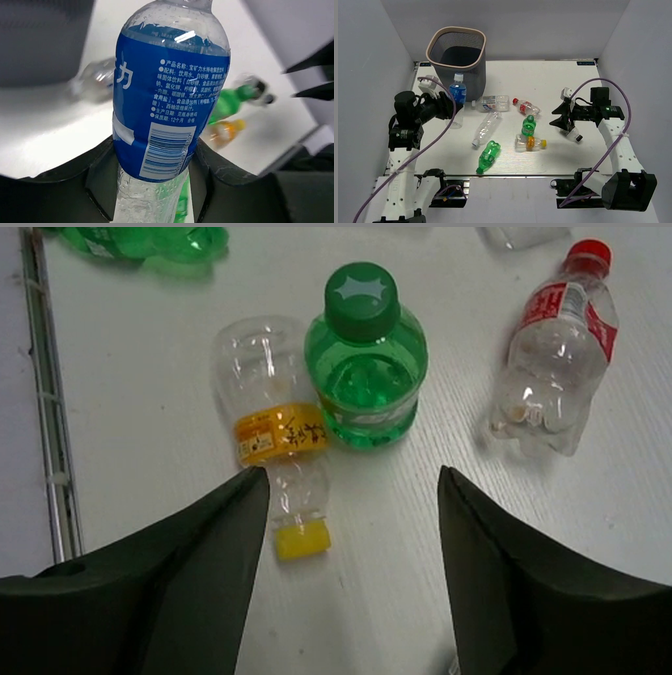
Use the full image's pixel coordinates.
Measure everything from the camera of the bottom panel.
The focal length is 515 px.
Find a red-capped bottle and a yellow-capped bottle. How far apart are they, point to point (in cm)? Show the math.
Red-capped bottle: pixel (549, 363), depth ~ 30.2 cm
Yellow-capped bottle: pixel (274, 435), depth ~ 29.4 cm
Offset across the image ~ 16.6 cm
Depth offset = 30.2 - 29.4 = 0.8 cm
Straight-line distance = sqrt(offset across the image**2 + depth offset**2) = sqrt(16.6**2 + 0.8**2) = 16.6 cm
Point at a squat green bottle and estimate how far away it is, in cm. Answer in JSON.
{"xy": [363, 358], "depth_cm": 23.1}
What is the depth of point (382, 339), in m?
0.216
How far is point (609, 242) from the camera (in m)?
0.391
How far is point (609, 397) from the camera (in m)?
0.355
